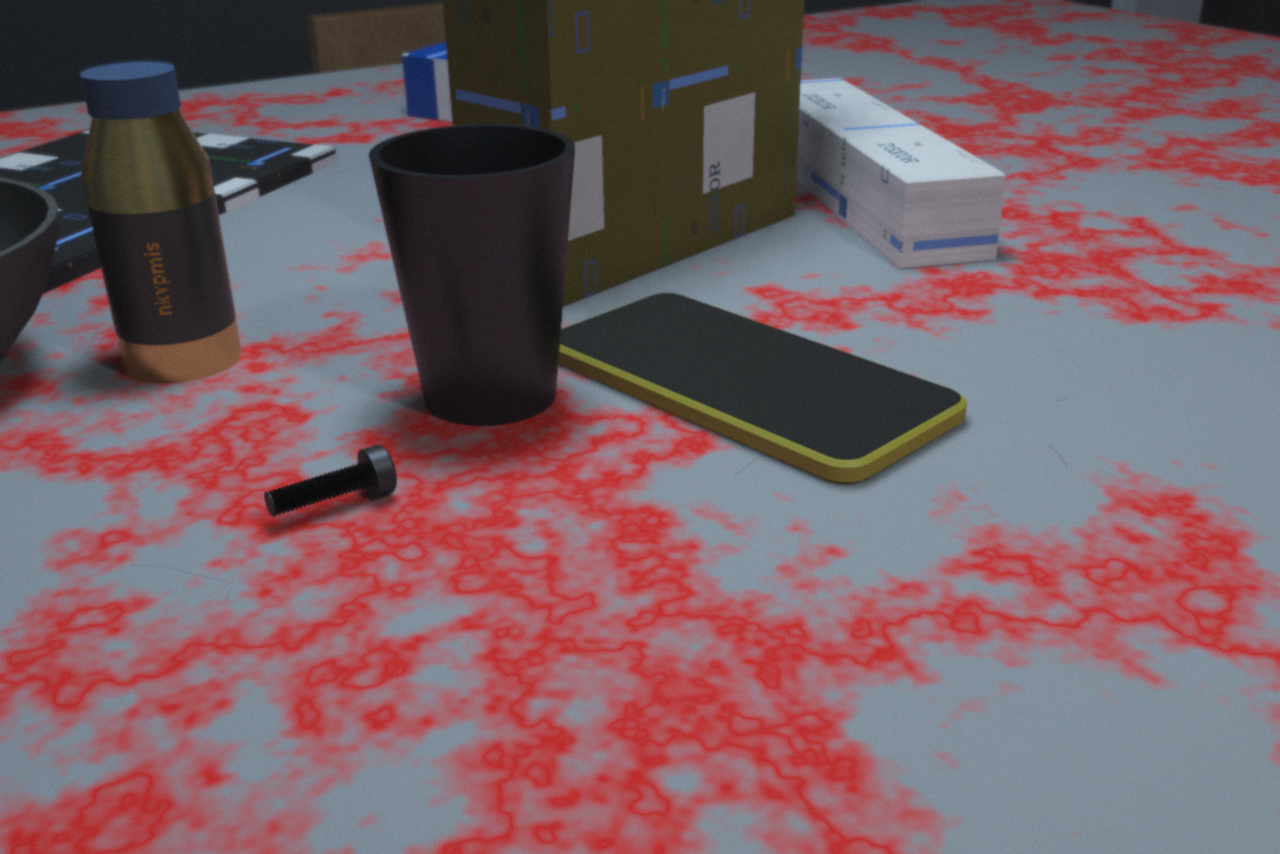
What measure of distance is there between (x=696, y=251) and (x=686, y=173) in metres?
0.038

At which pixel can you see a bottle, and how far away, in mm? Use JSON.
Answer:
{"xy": [156, 227], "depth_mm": 433}

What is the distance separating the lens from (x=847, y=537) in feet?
1.183

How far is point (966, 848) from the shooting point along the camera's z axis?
25.6 centimetres

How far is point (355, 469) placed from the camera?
377 mm

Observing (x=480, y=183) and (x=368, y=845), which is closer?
(x=368, y=845)

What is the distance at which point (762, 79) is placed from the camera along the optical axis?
570 mm

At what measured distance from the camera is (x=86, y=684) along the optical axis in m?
0.306

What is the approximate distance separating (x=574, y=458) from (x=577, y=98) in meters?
0.160

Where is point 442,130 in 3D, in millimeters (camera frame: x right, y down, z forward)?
(-67, -100, 429)

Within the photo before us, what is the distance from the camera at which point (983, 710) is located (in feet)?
0.963

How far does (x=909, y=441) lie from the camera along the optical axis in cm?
39.9

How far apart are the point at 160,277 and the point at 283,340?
62 mm

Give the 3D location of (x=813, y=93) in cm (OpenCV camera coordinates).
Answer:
(9.3, -17.9, 68.3)

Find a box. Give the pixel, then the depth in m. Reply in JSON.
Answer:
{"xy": [896, 179], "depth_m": 0.545}

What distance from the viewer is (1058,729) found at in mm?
287

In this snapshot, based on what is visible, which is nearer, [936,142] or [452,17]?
[452,17]

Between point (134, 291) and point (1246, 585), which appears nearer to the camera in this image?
point (1246, 585)

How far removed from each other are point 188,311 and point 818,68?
23.84 inches
